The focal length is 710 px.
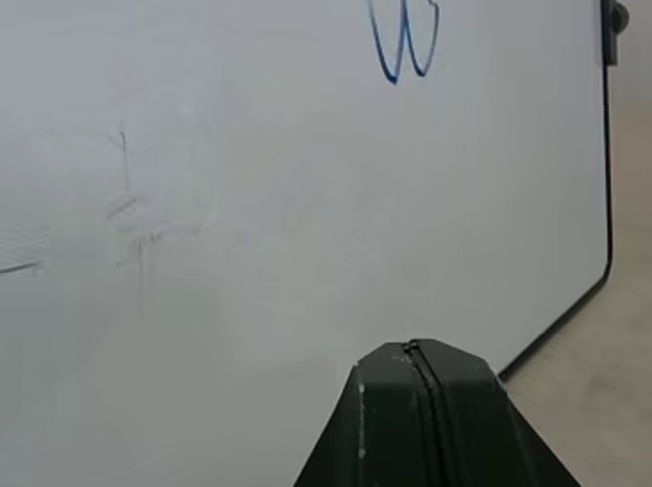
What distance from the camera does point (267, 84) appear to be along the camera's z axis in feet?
0.495

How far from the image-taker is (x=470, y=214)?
0.219 metres

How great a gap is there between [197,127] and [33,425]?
0.062m

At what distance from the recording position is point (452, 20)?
0.205 m

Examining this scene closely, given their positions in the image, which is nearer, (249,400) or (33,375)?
(33,375)

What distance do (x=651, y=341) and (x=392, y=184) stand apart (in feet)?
0.484

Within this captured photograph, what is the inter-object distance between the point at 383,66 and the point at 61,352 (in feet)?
0.350

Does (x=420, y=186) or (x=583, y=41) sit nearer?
(x=420, y=186)

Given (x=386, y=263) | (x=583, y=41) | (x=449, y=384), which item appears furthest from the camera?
(x=583, y=41)

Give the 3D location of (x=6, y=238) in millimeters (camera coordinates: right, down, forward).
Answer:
(-49, -1, 110)

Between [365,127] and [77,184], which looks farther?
[365,127]

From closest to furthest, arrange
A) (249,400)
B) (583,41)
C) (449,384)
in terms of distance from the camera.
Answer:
1. (449,384)
2. (249,400)
3. (583,41)

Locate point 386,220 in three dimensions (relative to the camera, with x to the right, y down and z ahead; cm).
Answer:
(1.6, -0.6, 18.4)

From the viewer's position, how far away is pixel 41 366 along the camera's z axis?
0.114 meters

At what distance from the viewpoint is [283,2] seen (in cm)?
15.3

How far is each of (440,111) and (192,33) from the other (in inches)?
3.43

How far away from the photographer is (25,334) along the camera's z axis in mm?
112

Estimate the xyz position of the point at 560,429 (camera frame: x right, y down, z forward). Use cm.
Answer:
(7.6, 6.1, 22.4)

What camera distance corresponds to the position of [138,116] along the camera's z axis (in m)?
0.128

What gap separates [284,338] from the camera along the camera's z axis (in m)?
0.156

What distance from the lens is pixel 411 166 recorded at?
19.2 centimetres

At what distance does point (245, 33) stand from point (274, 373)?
7.1cm

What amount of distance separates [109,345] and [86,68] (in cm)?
4.7
